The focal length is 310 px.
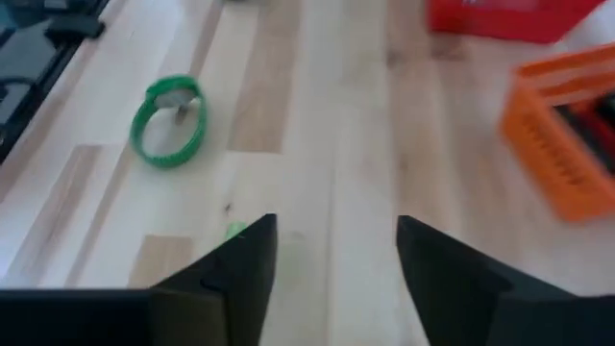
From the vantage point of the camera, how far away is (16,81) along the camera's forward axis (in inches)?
11.67

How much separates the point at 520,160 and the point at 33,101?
0.429 m

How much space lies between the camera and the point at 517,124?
0.228 meters

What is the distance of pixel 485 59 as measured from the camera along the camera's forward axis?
0.300 metres

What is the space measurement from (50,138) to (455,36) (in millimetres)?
395

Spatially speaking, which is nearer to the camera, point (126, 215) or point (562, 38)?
point (126, 215)

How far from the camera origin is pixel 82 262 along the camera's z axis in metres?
0.216

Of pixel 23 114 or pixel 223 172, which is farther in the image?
pixel 23 114

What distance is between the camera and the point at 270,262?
0.094 m

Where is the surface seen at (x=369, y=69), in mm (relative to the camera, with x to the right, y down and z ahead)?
(59, -101, 299)

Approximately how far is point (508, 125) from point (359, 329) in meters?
0.187

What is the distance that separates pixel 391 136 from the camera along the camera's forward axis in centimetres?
25.9

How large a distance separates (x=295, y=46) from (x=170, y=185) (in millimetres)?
184

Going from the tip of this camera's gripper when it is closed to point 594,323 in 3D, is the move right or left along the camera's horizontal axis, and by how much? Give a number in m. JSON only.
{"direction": "right", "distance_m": 0.026}

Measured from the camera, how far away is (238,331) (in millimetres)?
68

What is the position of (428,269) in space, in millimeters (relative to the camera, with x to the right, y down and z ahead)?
(32, 25, 83)

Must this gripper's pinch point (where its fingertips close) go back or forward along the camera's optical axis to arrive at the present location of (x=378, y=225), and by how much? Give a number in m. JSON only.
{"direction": "forward", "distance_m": 0.113}

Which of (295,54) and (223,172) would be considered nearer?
(223,172)

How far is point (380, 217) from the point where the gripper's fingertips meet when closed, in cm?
12.3

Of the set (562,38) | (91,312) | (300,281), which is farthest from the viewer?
(562,38)

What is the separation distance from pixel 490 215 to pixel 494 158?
0.052m

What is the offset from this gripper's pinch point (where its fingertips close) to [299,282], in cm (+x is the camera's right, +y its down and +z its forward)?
(-1.6, 5.2, 9.6)

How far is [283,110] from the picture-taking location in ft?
0.914

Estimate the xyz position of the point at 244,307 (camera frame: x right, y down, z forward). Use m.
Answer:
(-0.014, 0.030, 0.071)

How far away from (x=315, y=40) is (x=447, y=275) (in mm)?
298

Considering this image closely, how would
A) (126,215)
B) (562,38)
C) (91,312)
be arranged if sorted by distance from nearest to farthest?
1. (91,312)
2. (126,215)
3. (562,38)

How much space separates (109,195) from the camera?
242 millimetres
